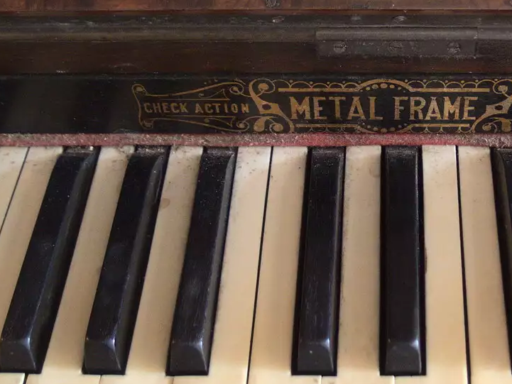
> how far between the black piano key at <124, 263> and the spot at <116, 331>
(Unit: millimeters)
about 25 mm
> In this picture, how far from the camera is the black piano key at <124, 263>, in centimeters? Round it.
about 40 cm
